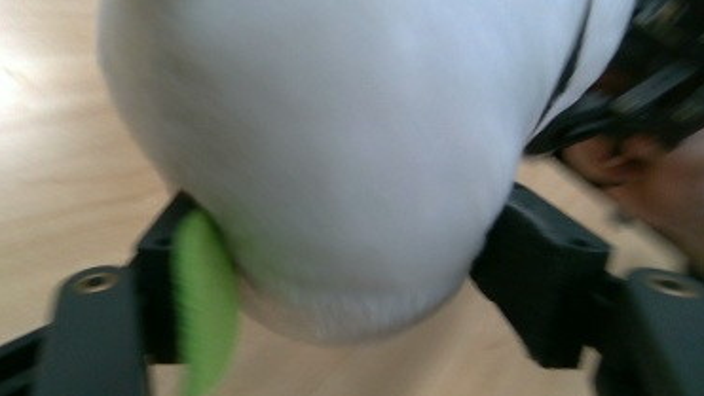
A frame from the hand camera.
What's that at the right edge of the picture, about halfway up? It looks like part of a person's hand, out of focus.
The item @ (x=202, y=302): how long? approximately 3.4 cm
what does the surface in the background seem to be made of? light wood or wood laminate
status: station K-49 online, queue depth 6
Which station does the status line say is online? Station K-49 is online.
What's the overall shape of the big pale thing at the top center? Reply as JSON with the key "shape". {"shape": "rounded"}
Distance of the item @ (x=202, y=302) from the lens? approximately 7.4 cm
